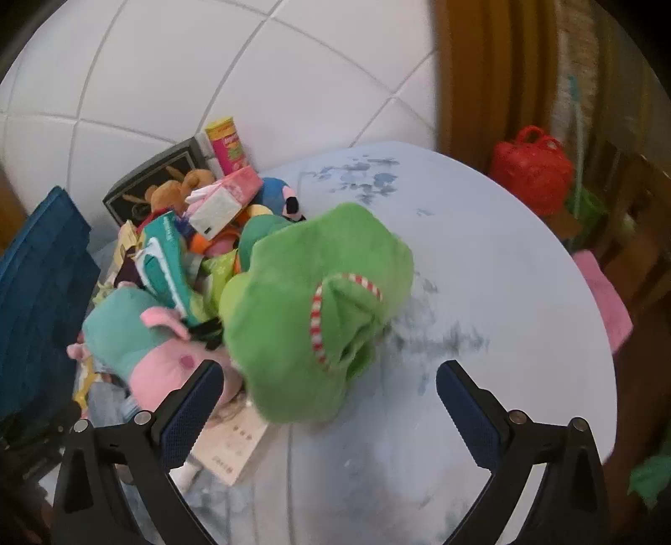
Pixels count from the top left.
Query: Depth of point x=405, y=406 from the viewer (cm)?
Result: approximately 25.9 cm
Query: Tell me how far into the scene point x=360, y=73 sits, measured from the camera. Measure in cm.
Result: approximately 51.7 cm
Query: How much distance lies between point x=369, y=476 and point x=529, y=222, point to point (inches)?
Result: approximately 20.3 in
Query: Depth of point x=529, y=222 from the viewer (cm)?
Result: approximately 39.3 cm
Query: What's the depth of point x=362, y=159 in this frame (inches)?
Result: approximately 24.0 in
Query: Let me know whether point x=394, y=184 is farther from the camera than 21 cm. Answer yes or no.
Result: yes
